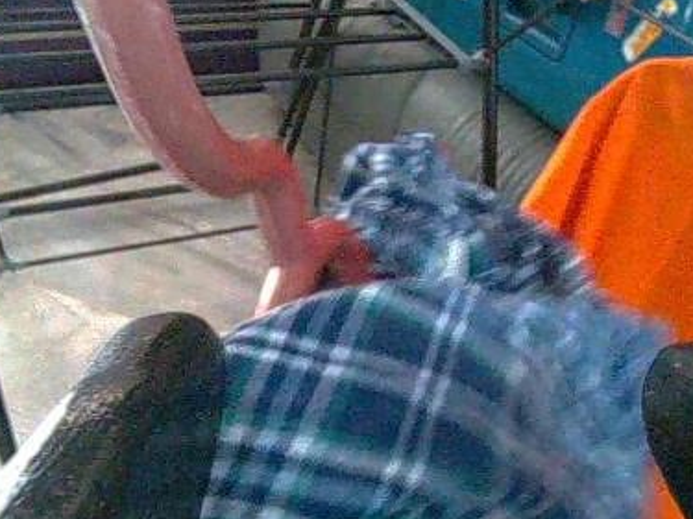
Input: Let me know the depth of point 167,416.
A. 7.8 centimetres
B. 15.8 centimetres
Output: A
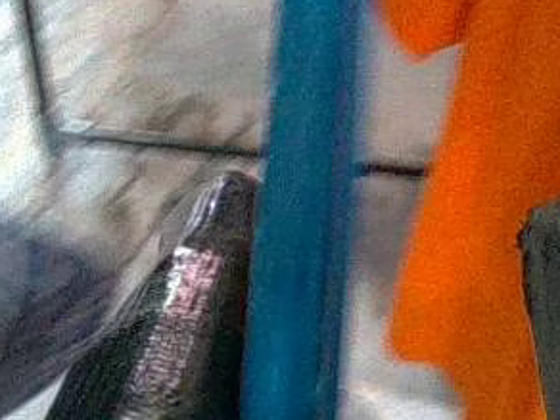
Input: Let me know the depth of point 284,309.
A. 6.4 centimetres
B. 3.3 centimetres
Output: A
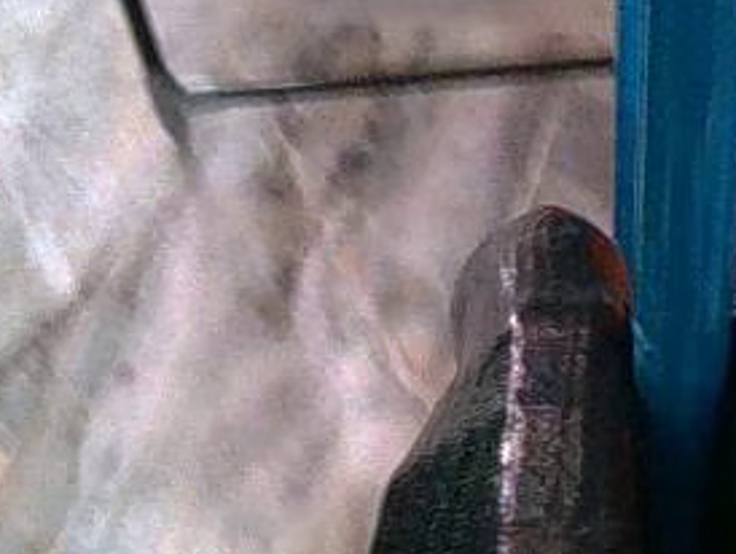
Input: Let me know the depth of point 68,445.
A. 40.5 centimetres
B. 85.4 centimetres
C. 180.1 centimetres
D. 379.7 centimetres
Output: B
